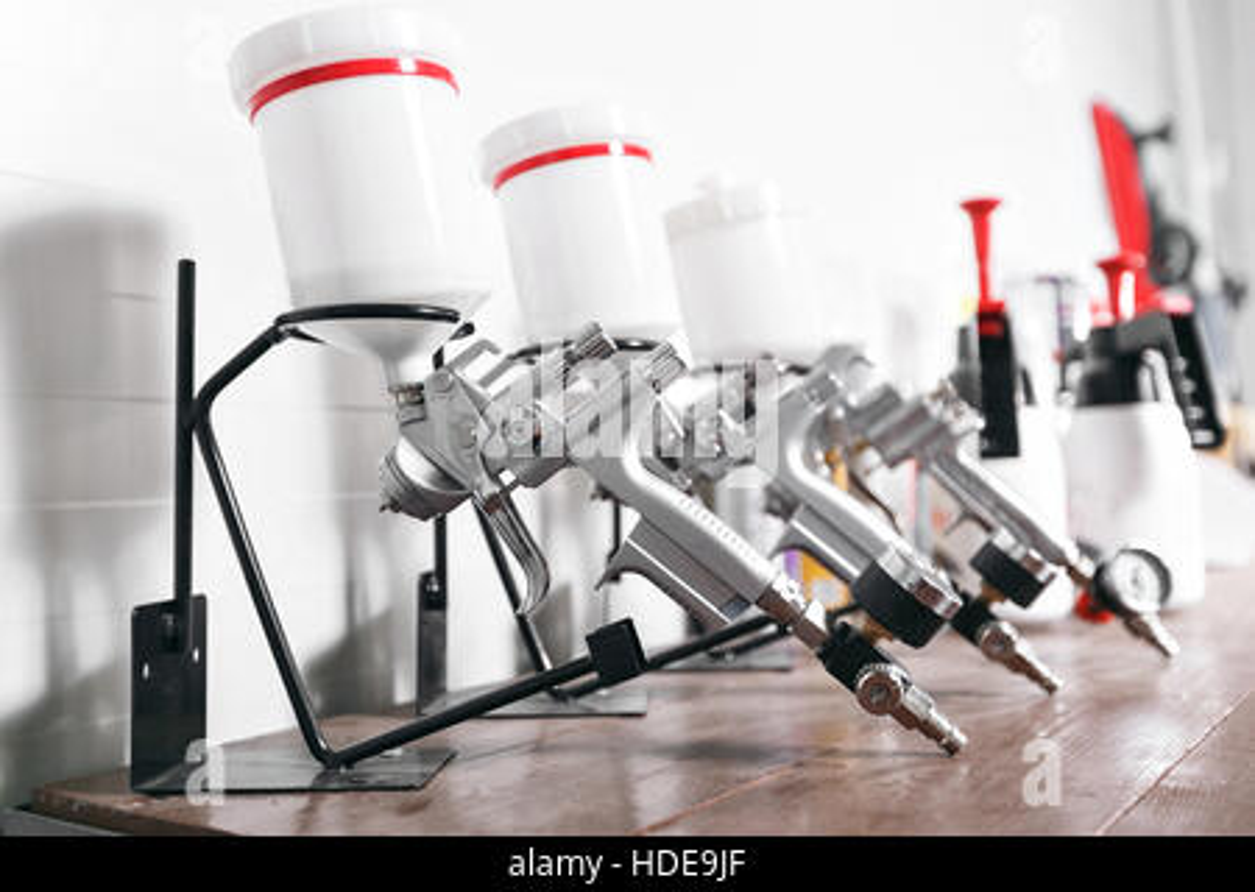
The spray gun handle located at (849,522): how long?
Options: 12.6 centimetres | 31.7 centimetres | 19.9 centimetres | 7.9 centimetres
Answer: 12.6 centimetres
